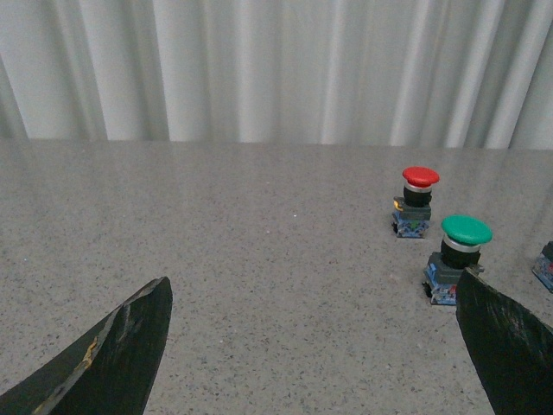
- how far is the hand from the green button at 455,254 at the finger tips
Report lengths in centimeters. Number only.
= 23.0
